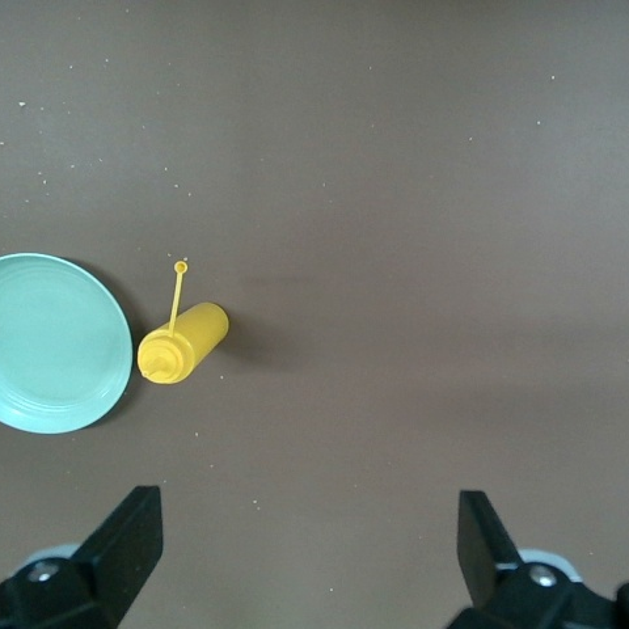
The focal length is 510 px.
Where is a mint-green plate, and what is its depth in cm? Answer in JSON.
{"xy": [37, 340], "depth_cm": 55.6}
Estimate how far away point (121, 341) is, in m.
0.550
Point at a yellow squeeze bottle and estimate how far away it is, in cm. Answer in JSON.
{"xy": [174, 347], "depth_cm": 41.6}
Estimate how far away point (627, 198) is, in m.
0.541
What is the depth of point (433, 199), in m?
0.538
